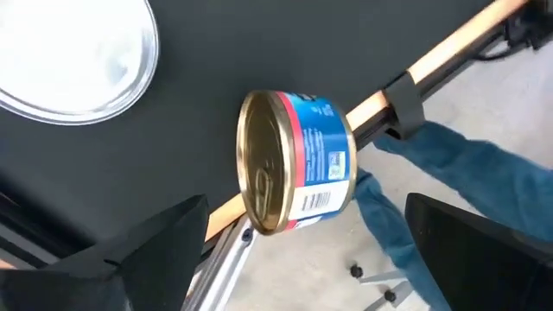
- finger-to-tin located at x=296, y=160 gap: 0.027 m
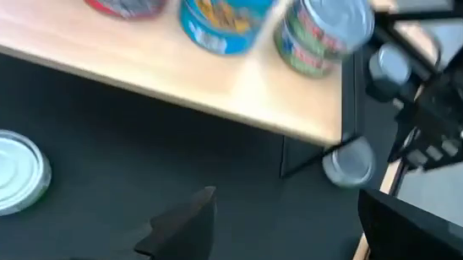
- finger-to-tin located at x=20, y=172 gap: 0.310 m
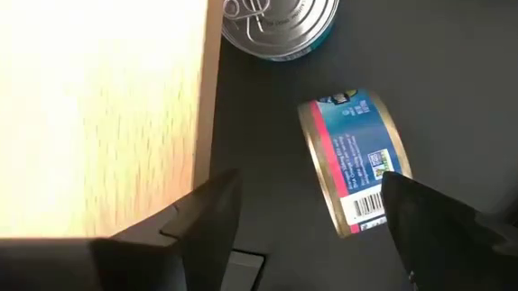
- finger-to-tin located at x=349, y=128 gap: 0.041 m
